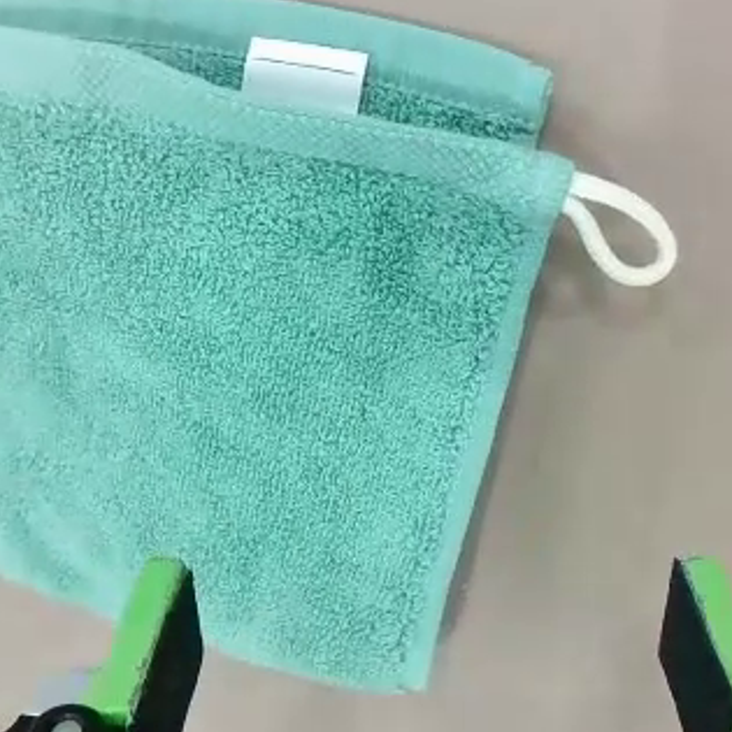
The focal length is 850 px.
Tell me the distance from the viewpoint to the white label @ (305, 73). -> 0.208 m.
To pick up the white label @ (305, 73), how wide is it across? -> 0.016 m.
